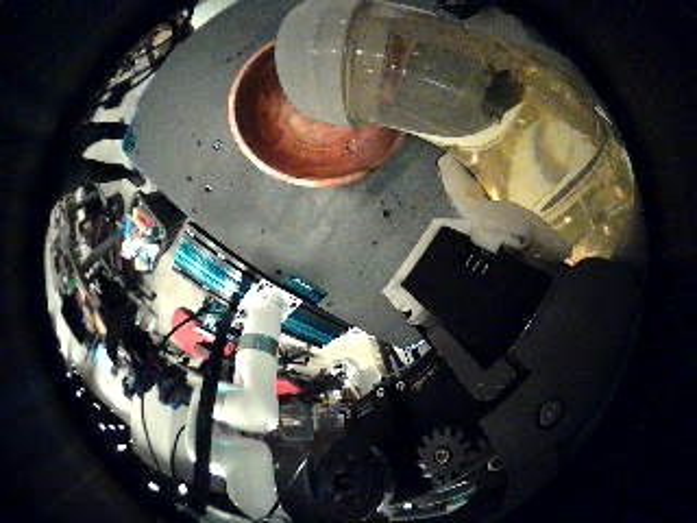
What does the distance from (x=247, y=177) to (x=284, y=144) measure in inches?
3.89

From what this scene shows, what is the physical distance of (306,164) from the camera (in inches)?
6.28

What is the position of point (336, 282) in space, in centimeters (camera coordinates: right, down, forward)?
(-2.7, 5.0, 33.9)

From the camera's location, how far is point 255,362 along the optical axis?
12.56 inches

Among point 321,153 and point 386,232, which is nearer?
point 321,153

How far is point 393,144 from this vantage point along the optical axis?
0.15 m

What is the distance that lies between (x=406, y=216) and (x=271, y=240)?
24.2 cm

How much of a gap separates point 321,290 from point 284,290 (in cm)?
17.3

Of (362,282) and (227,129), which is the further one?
(362,282)

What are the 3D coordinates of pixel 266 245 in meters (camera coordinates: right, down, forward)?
(-0.146, -0.022, 0.278)

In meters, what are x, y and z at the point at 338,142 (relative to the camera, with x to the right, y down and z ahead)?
(-0.014, -0.146, 0.189)

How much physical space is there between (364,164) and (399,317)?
0.39m

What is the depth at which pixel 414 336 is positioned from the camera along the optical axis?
1.622 feet

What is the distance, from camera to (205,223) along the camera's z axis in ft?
0.79

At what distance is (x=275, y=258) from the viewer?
0.29 m

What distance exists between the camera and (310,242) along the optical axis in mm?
289

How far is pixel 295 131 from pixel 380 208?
0.572 ft

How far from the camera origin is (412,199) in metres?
0.28

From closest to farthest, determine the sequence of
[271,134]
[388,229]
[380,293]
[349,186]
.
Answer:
[271,134] < [349,186] < [388,229] < [380,293]

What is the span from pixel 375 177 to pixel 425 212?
0.379 ft

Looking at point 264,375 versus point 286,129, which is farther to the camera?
point 264,375

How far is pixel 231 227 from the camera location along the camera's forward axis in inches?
9.96

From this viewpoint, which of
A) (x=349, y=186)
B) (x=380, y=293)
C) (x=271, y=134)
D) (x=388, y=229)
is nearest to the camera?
(x=271, y=134)
